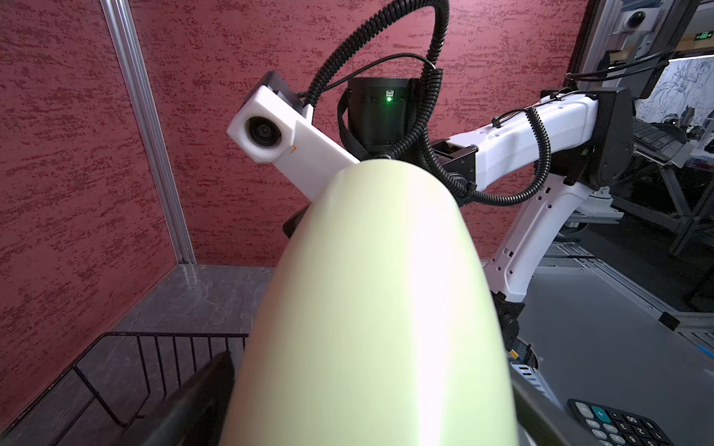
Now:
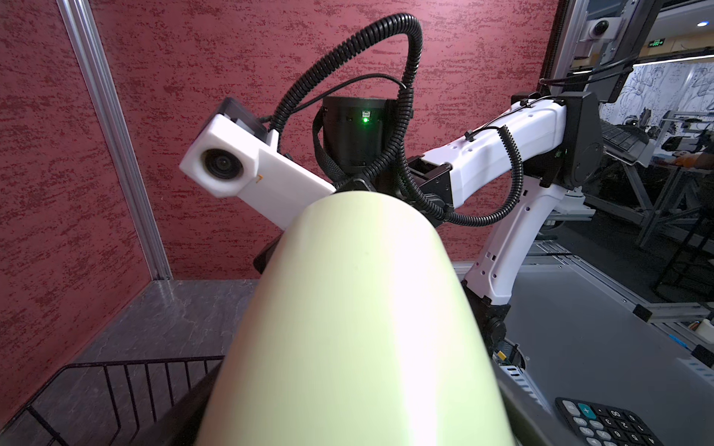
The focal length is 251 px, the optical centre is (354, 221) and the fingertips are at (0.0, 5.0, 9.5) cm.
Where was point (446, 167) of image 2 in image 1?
[472, 149]
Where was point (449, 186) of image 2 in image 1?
[473, 168]
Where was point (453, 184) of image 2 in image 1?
[477, 167]
